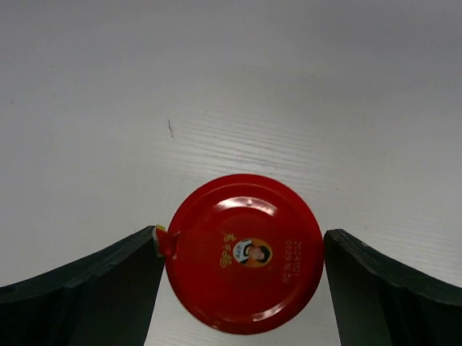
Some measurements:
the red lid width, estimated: 66 millimetres
